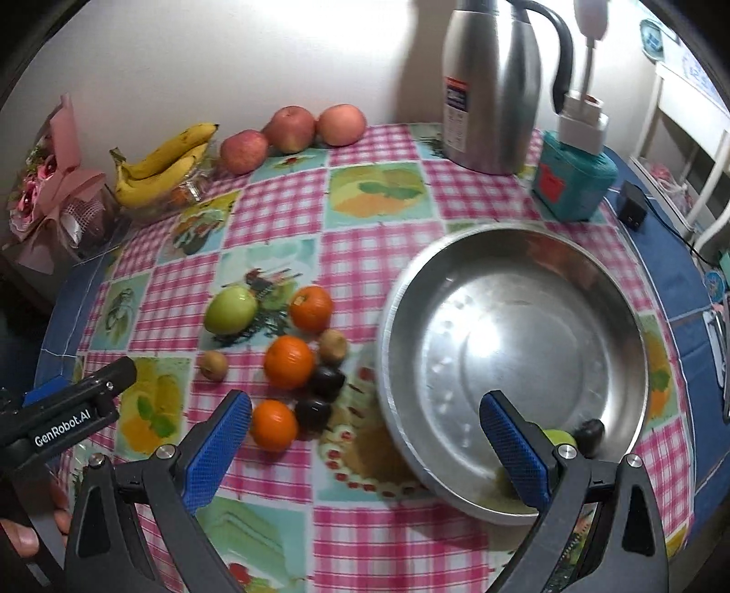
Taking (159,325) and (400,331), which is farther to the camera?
(159,325)

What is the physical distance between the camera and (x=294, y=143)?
35.8 cm

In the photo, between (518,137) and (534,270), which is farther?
(518,137)

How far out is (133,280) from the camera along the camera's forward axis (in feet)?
1.002

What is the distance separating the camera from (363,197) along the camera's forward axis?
0.979 feet

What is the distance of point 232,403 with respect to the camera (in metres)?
0.094

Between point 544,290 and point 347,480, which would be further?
point 544,290

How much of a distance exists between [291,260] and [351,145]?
0.751 feet

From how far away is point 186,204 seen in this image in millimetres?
356

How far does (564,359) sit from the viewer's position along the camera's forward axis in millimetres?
187

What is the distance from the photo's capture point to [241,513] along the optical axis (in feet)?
0.536

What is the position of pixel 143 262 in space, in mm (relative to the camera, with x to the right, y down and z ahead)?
(-327, -76, 316)

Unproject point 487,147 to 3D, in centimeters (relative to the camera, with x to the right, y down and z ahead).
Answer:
(15.0, -20.3, 27.4)

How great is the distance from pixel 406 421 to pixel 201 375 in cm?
18.8

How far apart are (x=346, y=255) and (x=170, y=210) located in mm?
341

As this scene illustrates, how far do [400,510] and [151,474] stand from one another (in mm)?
164

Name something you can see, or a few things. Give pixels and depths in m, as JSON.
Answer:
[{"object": "counter", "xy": [283, 205], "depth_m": 0.311}]

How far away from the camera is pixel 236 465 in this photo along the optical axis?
0.604 ft
